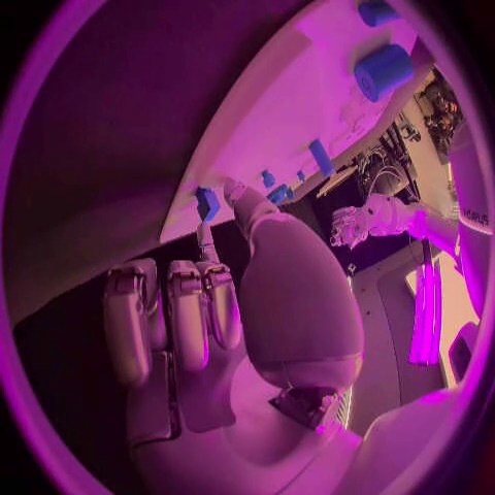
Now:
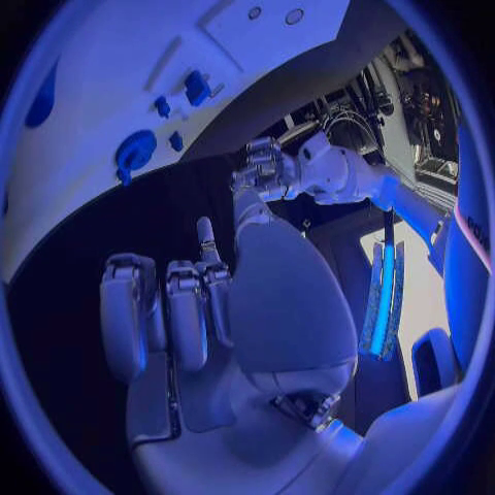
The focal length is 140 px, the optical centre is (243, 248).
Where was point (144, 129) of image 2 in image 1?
[285, 184]
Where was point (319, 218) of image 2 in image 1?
[364, 262]
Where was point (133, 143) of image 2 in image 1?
[282, 191]
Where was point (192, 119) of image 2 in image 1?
[300, 181]
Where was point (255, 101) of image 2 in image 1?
hidden
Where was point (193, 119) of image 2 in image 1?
[300, 181]
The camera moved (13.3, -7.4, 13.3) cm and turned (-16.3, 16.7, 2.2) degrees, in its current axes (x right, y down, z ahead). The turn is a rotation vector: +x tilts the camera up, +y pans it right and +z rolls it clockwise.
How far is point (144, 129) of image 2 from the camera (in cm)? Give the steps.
Match in image 1: (285, 184)
Lens distortion: too large to triangulate
Depth ≈ 12.8 cm
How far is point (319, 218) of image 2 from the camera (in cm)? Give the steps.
Match in image 1: (364, 262)
Lens distortion: too large to triangulate
Depth ≈ 248.0 cm
